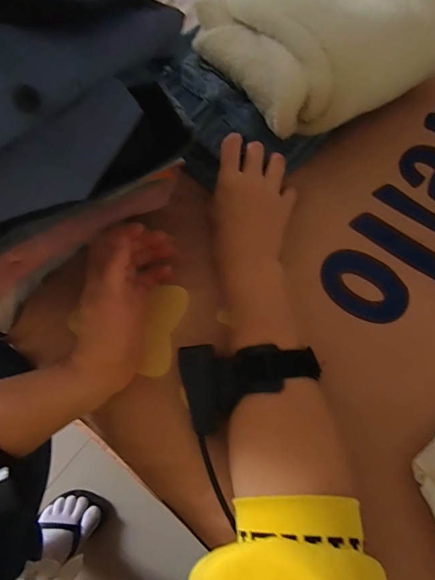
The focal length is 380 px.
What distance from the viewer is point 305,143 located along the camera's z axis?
432mm

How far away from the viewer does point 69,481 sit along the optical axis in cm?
71.8

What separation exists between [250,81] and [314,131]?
88 mm

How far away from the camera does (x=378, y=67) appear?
1.254 ft

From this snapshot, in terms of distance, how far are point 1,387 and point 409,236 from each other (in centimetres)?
40.9

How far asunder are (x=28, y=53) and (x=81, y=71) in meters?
0.031

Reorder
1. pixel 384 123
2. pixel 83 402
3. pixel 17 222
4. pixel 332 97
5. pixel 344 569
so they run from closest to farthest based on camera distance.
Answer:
pixel 344 569 < pixel 17 222 < pixel 83 402 < pixel 332 97 < pixel 384 123

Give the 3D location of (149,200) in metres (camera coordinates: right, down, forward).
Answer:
(-0.070, -0.092, 0.391)

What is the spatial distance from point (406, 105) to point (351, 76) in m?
0.140

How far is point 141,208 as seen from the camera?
385 millimetres

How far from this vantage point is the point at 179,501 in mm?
313

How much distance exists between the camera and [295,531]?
9.10 inches

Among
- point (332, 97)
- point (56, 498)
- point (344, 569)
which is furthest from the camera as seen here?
point (56, 498)

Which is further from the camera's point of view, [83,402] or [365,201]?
[365,201]

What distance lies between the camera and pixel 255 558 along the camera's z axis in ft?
0.733

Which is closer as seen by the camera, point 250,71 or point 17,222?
point 17,222

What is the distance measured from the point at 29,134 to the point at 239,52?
0.953 feet

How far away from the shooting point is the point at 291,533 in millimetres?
231

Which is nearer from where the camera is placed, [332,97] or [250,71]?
[332,97]

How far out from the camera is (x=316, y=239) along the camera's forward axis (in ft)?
1.274

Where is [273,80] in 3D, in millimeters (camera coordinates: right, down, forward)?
(56, -213, 391)

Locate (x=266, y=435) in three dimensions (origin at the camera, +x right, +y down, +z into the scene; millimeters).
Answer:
(34, 102, 266)

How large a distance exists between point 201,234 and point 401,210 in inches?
8.72
